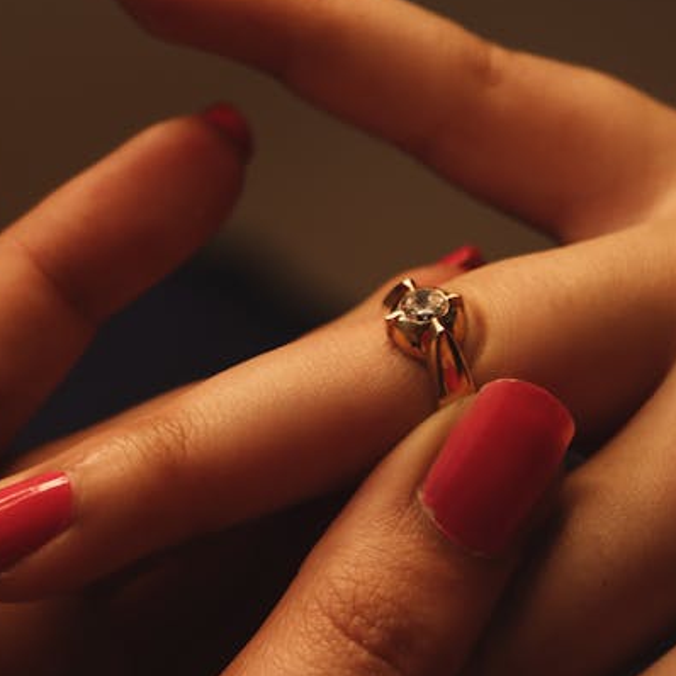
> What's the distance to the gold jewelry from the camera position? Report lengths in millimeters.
168 mm
